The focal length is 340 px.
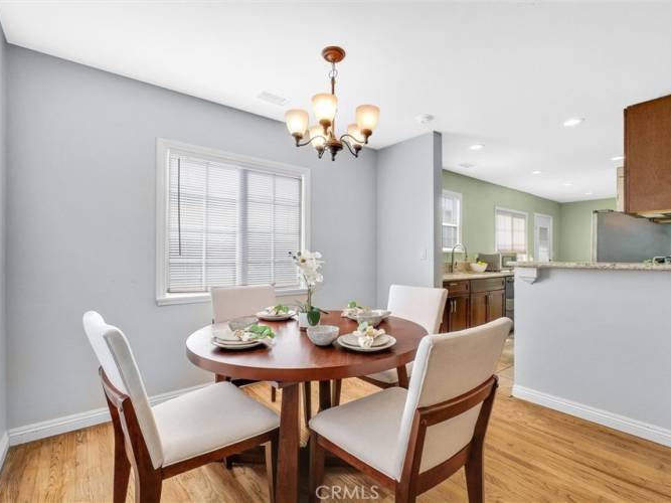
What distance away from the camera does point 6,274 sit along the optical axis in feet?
7.10

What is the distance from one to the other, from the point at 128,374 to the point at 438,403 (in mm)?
979

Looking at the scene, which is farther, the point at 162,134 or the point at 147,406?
the point at 162,134

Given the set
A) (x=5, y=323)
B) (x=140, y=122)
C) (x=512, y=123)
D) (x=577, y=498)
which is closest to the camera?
(x=577, y=498)

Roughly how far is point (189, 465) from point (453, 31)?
2.47 metres

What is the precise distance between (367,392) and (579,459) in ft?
4.83

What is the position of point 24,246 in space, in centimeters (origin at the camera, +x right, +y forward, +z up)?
(-192, 222, 3)

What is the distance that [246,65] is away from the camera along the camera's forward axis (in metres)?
2.37

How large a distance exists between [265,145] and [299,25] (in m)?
1.41

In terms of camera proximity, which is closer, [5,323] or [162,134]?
[5,323]

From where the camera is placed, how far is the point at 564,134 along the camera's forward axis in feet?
11.7

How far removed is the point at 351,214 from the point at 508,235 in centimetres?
422

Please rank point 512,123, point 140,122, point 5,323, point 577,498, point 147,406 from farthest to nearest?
point 512,123, point 140,122, point 5,323, point 577,498, point 147,406

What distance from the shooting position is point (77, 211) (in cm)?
238

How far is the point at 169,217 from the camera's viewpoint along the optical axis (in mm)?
2772

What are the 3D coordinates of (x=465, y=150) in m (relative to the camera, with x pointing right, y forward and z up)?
(1.61, 4.19, 1.25)

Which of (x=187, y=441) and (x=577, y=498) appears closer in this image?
(x=187, y=441)

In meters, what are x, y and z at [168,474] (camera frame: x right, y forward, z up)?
(-0.58, 1.22, -0.77)

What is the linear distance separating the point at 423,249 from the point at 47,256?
3067mm

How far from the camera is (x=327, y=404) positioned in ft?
6.05

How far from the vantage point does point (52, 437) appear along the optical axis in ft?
7.41

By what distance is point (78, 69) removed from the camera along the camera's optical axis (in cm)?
240

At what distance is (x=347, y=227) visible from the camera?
3.83m
